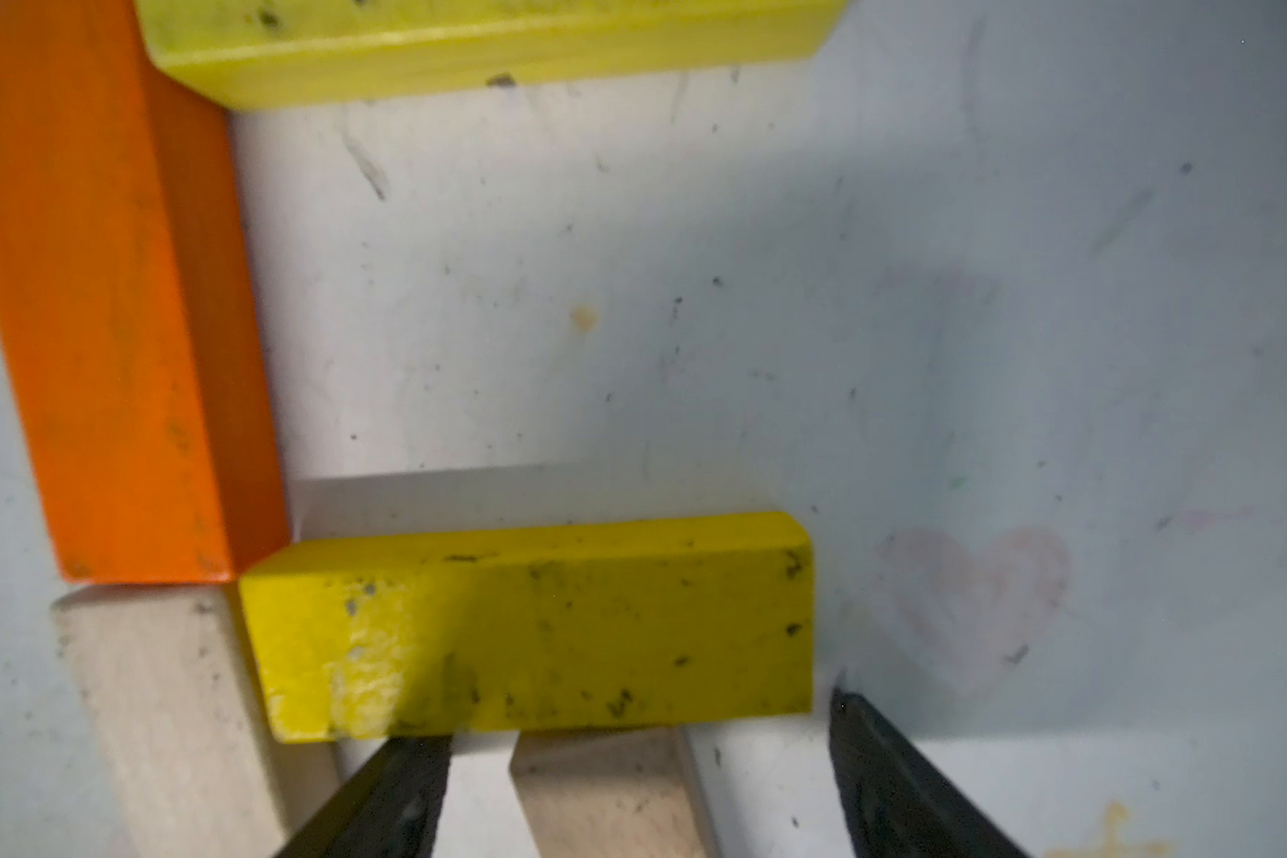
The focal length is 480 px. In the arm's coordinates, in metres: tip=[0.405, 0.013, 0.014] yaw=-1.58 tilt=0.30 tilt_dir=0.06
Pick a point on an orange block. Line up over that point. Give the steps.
Orange block: at (89, 150)
Going straight down, the gripper lands at: (630, 720)
Gap right in the image ≈ -0.072 m
Gap up in the image ≈ 0.090 m
Image right, in the arm's axes = (cos(yaw), sin(yaw)) = (cos(-1.58), sin(-1.58)) = (-0.009, -1.000)
Image up, in the arm's axes = (-sin(yaw), cos(yaw)) = (1.000, -0.009)
Move = gap right × image right + gap up × image up = -0.072 × (-0.009, -1.000) + 0.090 × (1.000, -0.009) = (0.091, 0.071) m
Target = tip + move = (0.405, 0.013) + (0.091, 0.071) = (0.496, 0.084) m
Distance to move = √(0.091² + 0.071²) = 0.115 m
Lined up before the move (within 0.02 m)? 0.115 ≥ 0.02, so no
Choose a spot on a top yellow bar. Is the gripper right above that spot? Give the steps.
Top yellow bar: at (256, 55)
Going straight down, the gripper lands at: (630, 720)
Gap right in the image ≈ -0.048 m
Gap up in the image ≈ 0.101 m
Image right, in the arm's axes = (cos(yaw), sin(yaw)) = (cos(-1.58), sin(-1.58)) = (-0.009, -1.000)
Image up, in the arm's axes = (-sin(yaw), cos(yaw)) = (1.000, -0.009)
Move = gap right × image right + gap up × image up = -0.048 × (-0.009, -1.000) + 0.101 × (1.000, -0.009) = (0.101, 0.047) m
Target = tip + move = (0.405, 0.013) + (0.101, 0.047) = (0.506, 0.060) m
Distance to move = √(0.101² + 0.047²) = 0.111 m
Lined up (within 0.02 m)? 0.111 ≥ 0.02, so no
